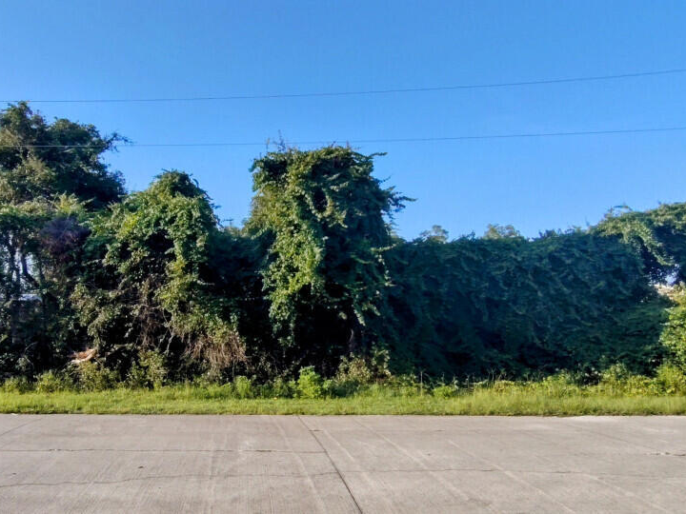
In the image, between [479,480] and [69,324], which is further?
[69,324]

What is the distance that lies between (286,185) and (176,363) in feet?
15.6

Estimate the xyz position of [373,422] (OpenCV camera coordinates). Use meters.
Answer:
(0.43, 2.49, 8.76)

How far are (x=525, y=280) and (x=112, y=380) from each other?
988 cm

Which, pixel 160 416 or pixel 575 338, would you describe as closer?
pixel 160 416

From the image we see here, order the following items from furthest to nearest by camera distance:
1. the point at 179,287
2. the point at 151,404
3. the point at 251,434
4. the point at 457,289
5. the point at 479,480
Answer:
the point at 457,289 → the point at 179,287 → the point at 151,404 → the point at 251,434 → the point at 479,480

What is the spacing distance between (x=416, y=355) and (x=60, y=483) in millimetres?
9638

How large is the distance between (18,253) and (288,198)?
6553mm

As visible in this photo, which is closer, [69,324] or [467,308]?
[69,324]

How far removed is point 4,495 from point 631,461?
21.0 ft

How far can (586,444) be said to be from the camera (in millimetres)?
7643

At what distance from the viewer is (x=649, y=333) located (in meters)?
14.1

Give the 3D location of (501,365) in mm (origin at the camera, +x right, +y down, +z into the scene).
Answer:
(3615, 2551, 14063)

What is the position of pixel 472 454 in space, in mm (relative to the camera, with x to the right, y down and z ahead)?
(1423, 2242, 6769)

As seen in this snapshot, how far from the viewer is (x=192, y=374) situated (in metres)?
12.2

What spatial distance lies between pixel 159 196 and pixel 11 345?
4.81 meters

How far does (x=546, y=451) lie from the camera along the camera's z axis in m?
7.08

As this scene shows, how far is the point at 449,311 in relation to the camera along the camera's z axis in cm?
1447

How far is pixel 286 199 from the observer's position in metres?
12.6

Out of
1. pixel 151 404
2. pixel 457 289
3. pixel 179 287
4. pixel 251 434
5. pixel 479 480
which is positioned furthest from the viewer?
pixel 457 289

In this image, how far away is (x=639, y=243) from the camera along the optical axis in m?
16.0

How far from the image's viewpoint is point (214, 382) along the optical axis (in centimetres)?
1186

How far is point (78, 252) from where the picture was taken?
1246 centimetres
